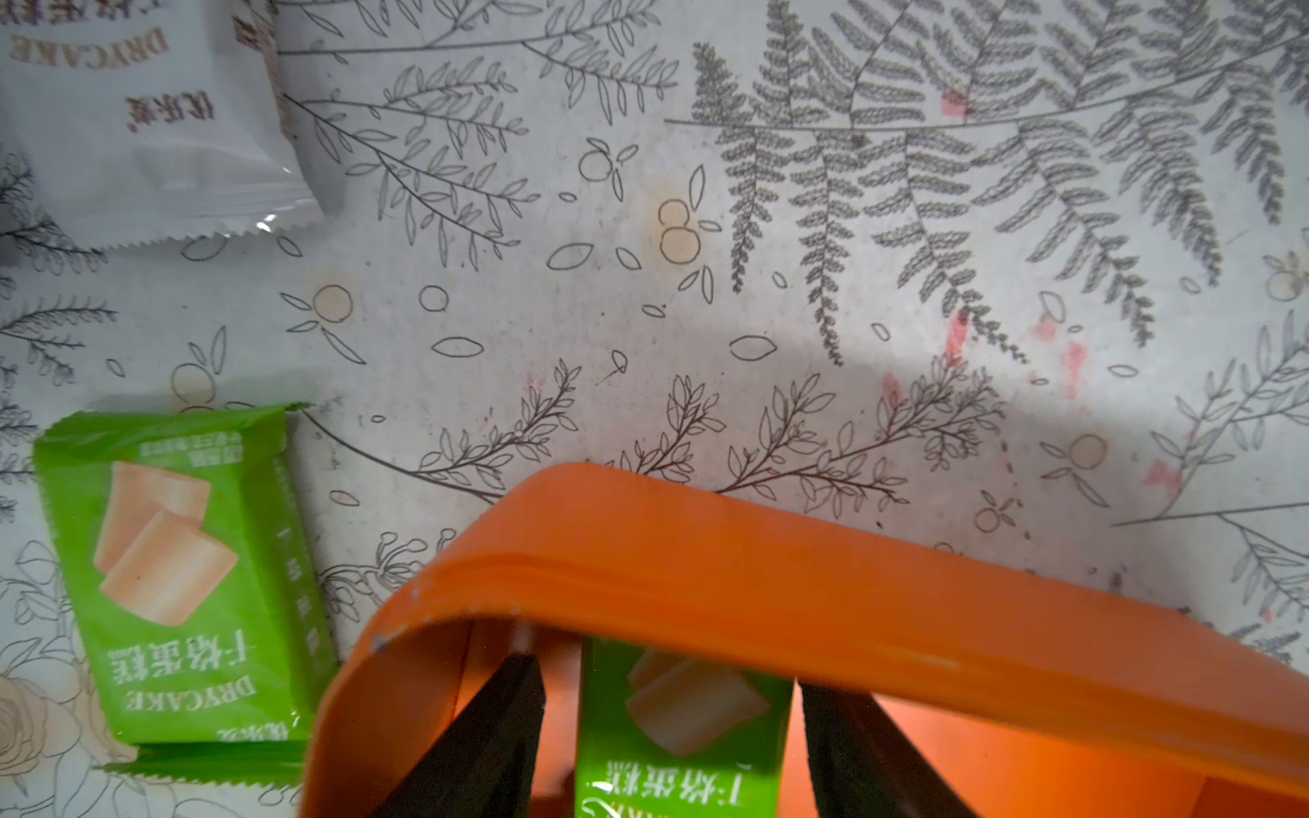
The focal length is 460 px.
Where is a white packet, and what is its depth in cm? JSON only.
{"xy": [138, 86], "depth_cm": 8.6}
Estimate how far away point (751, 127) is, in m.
0.099
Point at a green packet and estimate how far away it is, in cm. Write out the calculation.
Location: (166, 492)
Endpoints: (161, 415), (219, 777)
Size in the image = sqrt((219 - 161)**2 + (777 - 415)**2) = 367 px
Actual size ~ 7.5 cm
Distance from the camera = focal length * actual size / size in the image = 460 * 7.5 / 367 = 9.4 cm
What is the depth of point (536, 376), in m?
0.104
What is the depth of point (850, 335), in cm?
10.4
